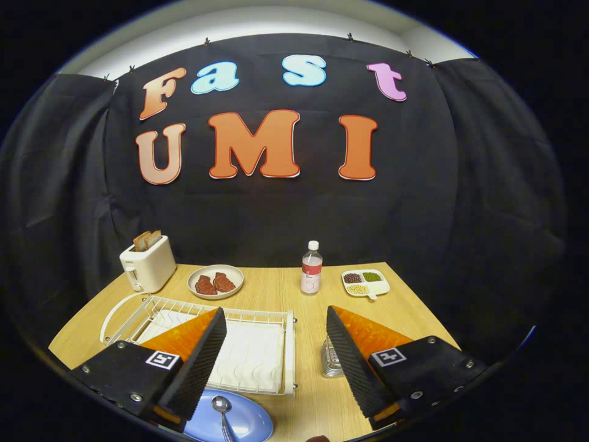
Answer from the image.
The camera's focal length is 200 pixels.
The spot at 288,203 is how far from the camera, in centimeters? 76.4 centimeters
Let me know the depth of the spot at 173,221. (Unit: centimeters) 76.9 centimeters
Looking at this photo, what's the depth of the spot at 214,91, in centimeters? 61.1 centimeters
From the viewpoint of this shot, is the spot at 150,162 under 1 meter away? Yes
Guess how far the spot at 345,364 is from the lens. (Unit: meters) 0.083 meters
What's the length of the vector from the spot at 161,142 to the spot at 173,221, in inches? 16.1 inches
